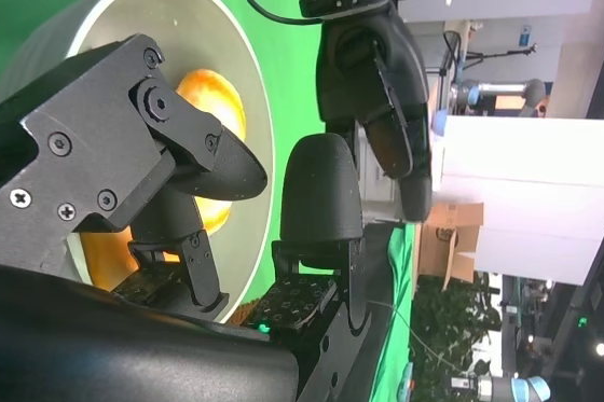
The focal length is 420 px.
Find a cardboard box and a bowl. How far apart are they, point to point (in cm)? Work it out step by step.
Cardboard box: at (451, 229), depth ≈ 224.8 cm
Bowl: at (196, 32), depth ≈ 24.9 cm
Difference across the image ≈ 85.5 cm
Depth difference = 224.8 - 24.9 = 199.9 cm
Straight-line distance = sqrt(difference across the image^2 + depth difference^2) = sqrt(85.5^2 + 199.9^2) = 217.4 cm
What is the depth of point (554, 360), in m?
5.593
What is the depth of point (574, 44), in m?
3.899
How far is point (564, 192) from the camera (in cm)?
216.7
